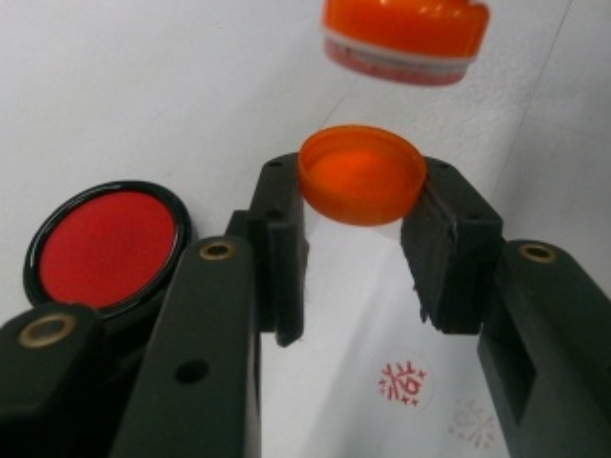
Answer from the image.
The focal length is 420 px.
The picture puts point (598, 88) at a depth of 8.6 inches.
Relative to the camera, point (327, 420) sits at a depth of 5.6 inches.
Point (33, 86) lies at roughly 10.2 inches from the camera.
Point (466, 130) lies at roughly 8.2 inches from the camera.
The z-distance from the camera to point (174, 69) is 10.0 inches.
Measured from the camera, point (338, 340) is 6.2 inches away.
